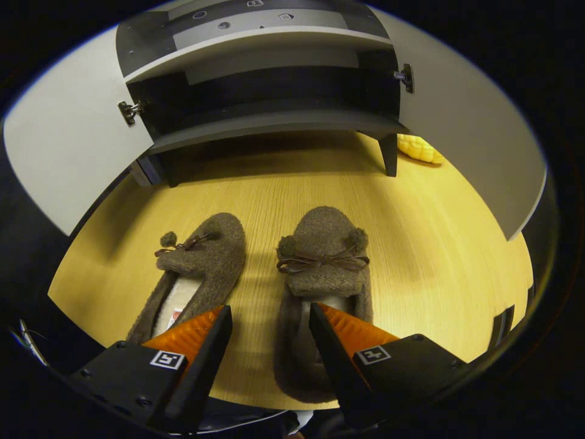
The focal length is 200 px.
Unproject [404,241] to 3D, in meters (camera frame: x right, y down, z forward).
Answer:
(0.163, 0.034, 0.248)

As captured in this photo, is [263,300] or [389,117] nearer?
[263,300]

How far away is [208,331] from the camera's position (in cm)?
9.2

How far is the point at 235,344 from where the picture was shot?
0.545 feet

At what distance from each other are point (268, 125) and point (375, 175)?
23.2cm

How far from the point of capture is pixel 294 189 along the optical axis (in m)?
0.338

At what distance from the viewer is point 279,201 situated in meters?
0.319

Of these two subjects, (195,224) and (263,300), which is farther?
(195,224)

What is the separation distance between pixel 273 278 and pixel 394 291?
15.3cm

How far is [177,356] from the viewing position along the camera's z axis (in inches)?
2.22

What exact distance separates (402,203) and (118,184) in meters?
0.762

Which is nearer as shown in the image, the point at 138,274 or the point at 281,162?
the point at 138,274

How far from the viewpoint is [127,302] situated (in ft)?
0.621

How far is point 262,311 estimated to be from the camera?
0.196 meters

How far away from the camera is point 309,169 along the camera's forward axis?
37.9 cm

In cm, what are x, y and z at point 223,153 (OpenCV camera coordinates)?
(-17.4, -19.5, 45.6)

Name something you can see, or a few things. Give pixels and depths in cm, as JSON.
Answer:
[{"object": "yellow wood-grain floor", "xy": [421, 244], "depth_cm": 24.3}]

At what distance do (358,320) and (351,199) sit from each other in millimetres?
239
